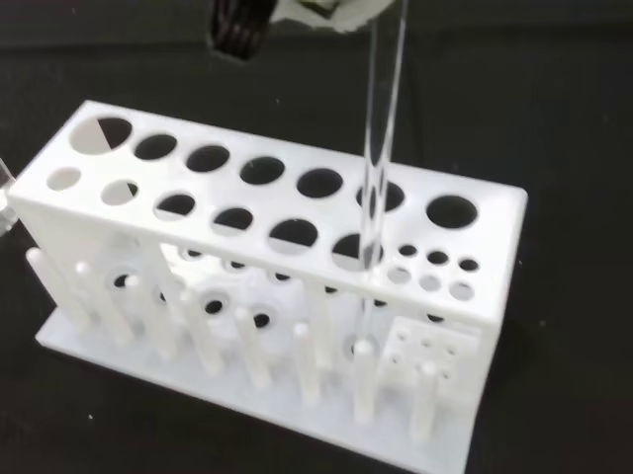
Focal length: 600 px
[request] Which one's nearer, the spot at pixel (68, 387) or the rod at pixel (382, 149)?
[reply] The rod at pixel (382, 149).
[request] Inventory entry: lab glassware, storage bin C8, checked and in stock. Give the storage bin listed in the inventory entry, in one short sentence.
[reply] The storage bin listed is C8.
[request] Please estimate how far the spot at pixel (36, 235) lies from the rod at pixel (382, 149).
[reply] About 20.1 cm.
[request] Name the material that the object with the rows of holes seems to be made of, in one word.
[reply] Plastic
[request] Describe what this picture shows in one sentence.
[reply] A clear glass tube is held upright over a white test tube rack with round holes and pegs, on a dark surface.
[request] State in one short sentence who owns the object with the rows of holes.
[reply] I can't tell from the photo who owns it.
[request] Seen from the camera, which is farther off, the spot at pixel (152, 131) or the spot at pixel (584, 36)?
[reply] The spot at pixel (584, 36).
